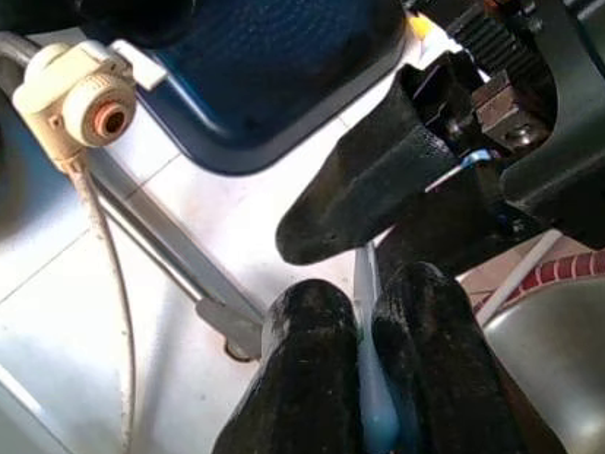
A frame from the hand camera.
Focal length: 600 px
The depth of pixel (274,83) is 52.7 cm.
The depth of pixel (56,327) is 48.7 cm.
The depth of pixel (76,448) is 46.7 cm.
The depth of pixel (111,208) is 50.1 cm.
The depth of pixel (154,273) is 50.7 cm.
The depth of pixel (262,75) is 52.4 cm.
